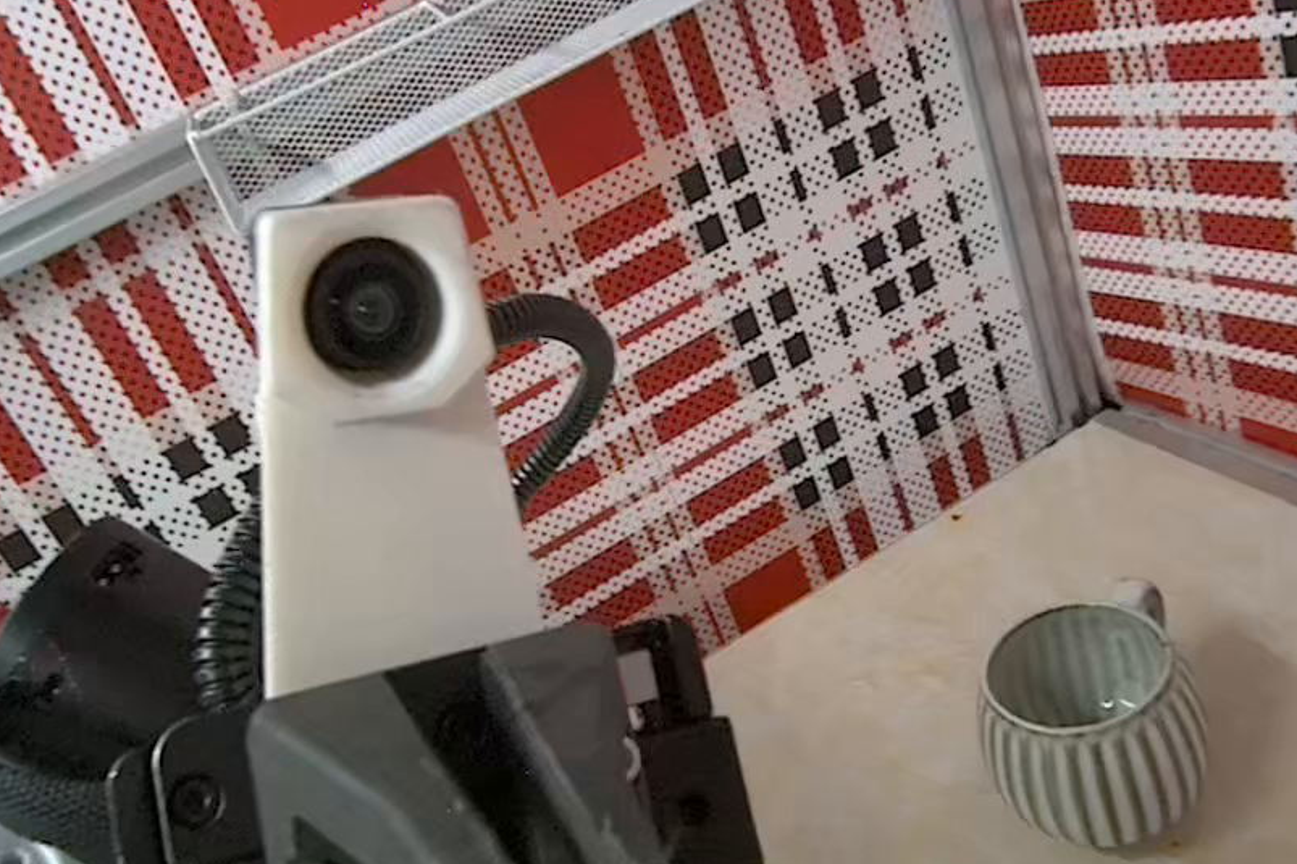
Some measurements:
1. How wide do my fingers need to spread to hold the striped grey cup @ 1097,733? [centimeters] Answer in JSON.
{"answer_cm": 9.5}
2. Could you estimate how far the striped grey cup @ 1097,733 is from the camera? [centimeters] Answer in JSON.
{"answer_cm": 46.8}
